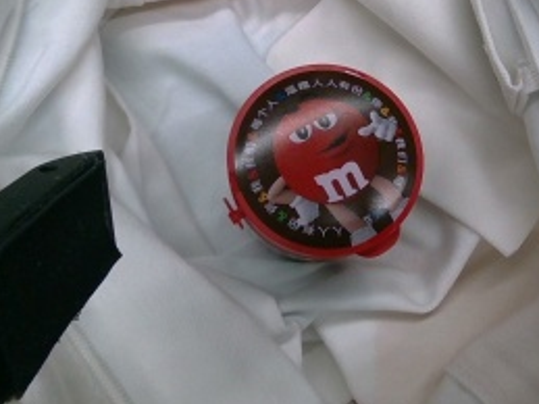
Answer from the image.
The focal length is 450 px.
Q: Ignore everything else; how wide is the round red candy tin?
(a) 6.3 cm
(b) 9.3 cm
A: a
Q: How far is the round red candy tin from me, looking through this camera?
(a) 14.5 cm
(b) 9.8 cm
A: a
